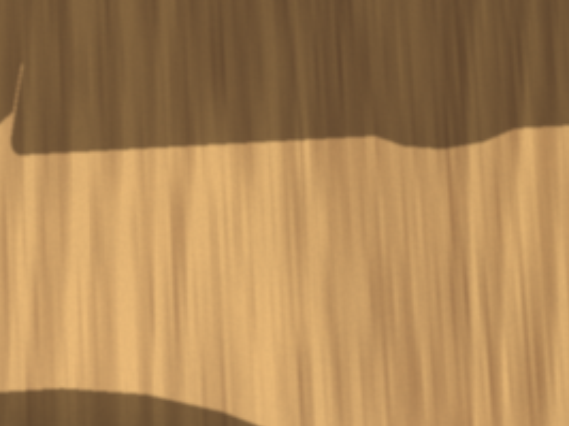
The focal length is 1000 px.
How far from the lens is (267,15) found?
0.543 feet

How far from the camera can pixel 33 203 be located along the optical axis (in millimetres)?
155

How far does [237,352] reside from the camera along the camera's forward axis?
0.16m

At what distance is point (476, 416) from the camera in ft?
0.54

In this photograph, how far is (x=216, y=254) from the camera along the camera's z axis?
15.9 cm

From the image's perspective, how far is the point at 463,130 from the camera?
0.17m
